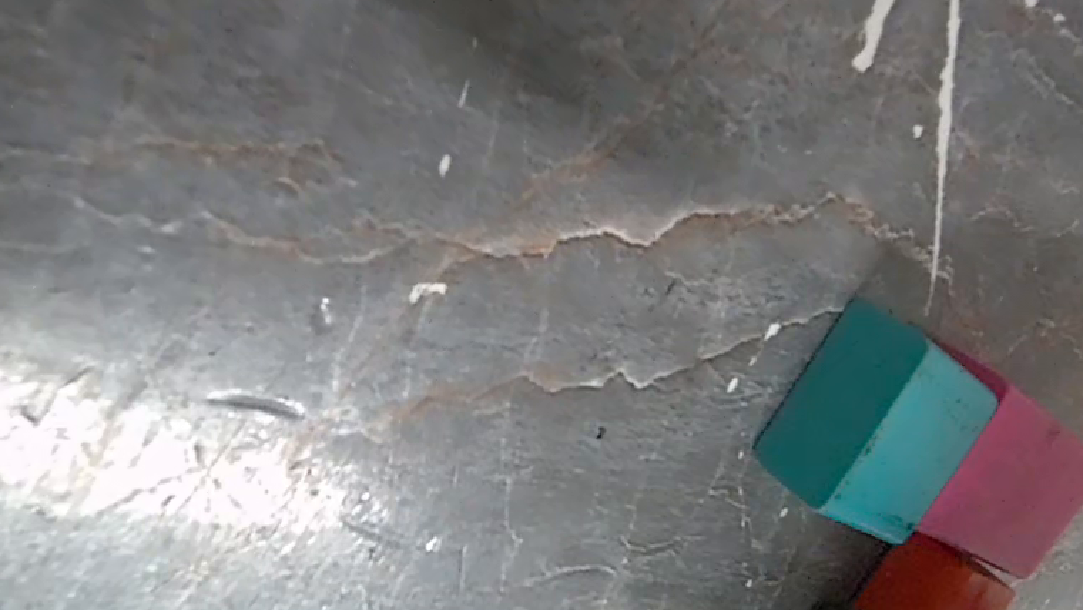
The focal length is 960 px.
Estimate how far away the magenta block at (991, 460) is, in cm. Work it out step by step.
Real size ~ 2.8 cm
Edges: (936, 539), (1033, 402)
Apparent size = sqrt((1033 - 936)**2 + (539 - 402)**2) = 168 px
Depth = focal length * real size / apparent size = 960 * 2.8 / 168 = 16.0 cm
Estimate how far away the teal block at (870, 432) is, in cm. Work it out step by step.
Real size ~ 2.8 cm
Edges: (818, 511), (931, 343)
Apparent size = sqrt((931 - 818)**2 + (511 - 343)**2) = 202 px
Depth = focal length * real size / apparent size = 960 * 2.8 / 202 = 13.3 cm
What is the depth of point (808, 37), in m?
0.121
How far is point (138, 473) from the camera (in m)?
0.099
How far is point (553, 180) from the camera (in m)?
0.110
